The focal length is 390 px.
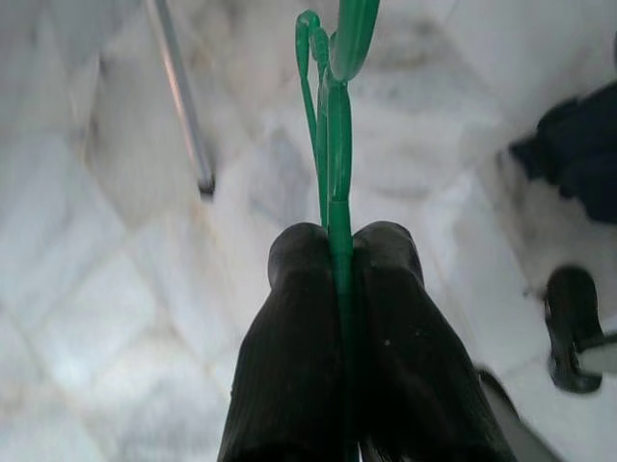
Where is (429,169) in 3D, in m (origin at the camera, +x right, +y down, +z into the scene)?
(0.195, -0.104, 0.630)

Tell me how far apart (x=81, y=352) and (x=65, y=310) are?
0.081 m

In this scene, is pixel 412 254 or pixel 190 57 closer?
pixel 412 254

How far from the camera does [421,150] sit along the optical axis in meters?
0.632

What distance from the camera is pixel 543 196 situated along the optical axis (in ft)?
1.997

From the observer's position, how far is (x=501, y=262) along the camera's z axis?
0.612 meters

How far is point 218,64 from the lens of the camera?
0.675 meters

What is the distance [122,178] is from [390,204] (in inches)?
18.49

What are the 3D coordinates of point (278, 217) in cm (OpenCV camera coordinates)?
(-5.2, -2.8, 65.0)

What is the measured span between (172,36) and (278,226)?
31.6 cm

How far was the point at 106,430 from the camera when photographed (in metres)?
0.673

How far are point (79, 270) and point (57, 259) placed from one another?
50 millimetres

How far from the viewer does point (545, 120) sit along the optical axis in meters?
0.602

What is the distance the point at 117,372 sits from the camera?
67.3 centimetres

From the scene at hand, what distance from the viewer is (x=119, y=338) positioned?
26.54 inches

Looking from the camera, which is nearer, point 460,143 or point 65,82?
point 460,143
